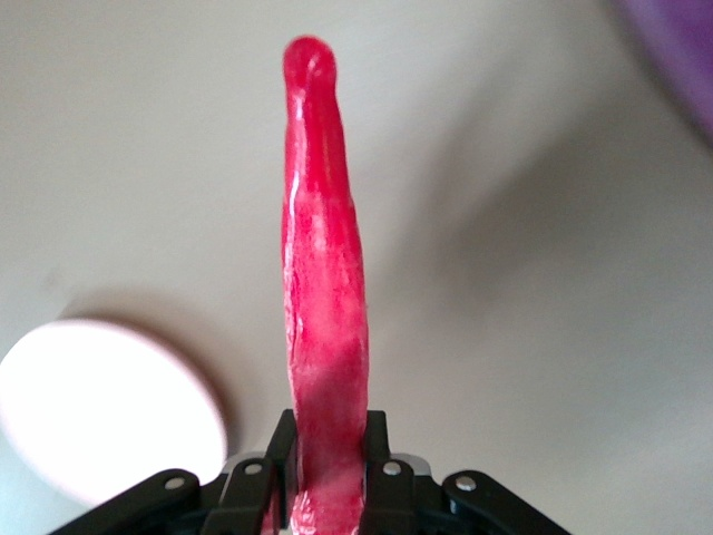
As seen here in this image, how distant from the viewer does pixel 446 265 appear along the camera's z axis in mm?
283

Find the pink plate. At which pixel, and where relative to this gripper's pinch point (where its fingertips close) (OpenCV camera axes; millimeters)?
[100,406], offset (-216, 54, 209)

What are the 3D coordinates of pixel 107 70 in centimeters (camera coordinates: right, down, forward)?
(-15.8, -12.6, 26.8)

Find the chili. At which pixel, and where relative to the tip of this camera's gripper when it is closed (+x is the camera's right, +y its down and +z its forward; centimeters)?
[323,279], offset (0.0, -6.0, -4.1)

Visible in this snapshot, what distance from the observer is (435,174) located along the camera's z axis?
0.262 m

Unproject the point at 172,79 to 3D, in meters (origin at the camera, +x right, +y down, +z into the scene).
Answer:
(-0.116, -0.119, 0.264)

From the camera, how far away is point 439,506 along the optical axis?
0.108 metres

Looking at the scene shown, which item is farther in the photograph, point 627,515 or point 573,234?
point 627,515

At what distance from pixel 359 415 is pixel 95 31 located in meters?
0.279

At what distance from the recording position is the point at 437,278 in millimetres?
287

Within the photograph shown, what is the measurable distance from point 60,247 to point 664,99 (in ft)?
1.342

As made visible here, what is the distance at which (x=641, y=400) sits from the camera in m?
0.299

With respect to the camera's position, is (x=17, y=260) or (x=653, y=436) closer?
(x=653, y=436)

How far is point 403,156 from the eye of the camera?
260 millimetres

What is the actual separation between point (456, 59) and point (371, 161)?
7.3 centimetres

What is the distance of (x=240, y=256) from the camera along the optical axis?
30.5 cm

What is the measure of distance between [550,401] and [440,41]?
0.251m

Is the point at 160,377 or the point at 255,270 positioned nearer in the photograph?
the point at 255,270

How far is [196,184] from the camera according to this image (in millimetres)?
289
